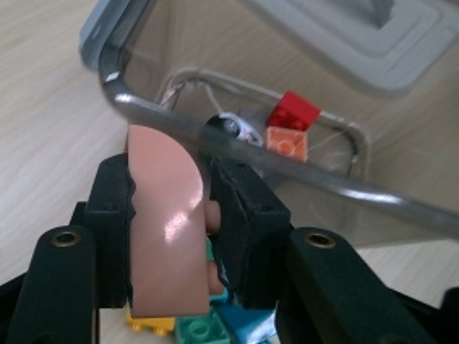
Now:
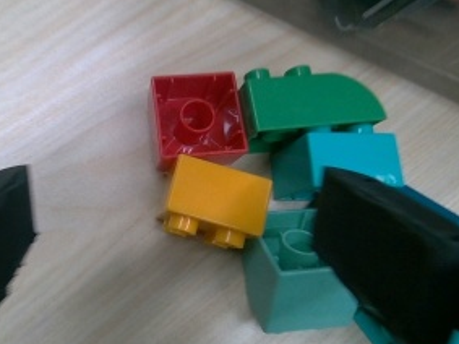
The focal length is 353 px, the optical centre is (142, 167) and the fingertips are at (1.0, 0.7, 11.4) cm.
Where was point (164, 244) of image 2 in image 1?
[129, 336]
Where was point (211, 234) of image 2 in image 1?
[154, 329]
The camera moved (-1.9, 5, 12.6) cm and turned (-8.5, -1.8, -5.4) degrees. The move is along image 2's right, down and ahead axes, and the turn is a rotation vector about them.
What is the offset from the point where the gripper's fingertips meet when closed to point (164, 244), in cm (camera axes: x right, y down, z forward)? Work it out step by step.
Same point in image 1: (129, 336)
Lens distortion: small
With the camera's turn undone = (129, 336) rotated by (8.5, 1.8, 5.4) degrees = (128, 274)
Disparity in x = 128 - 164 = -36 px
Pixels from centre = 128 - 142 = -14 px
Depth = (focal length * move right - pixels from centre * move ahead) / disparity = (353 * (-1.9) - (-14) * 12.6) / (-36) = (-670.7 - (-176.4)) / (-36) = -494.3 / (-36) = 13.7 cm
Right of the camera = (x - centre x) * depth / focal length = (164 - 142) * 13.7 / 353 = 0.9 cm
Down from the camera = (y - centre y) * depth / focal length = (244 - 167) * 13.7 / 353 = 3.0 cm
From the fingertips = (right, down, depth) - fingertips = (0.9, 3.0, 13.7) - (1.0, 0.7, 11.4) = (-0.1, 2.3, 2.3) cm
Between the fingers? no
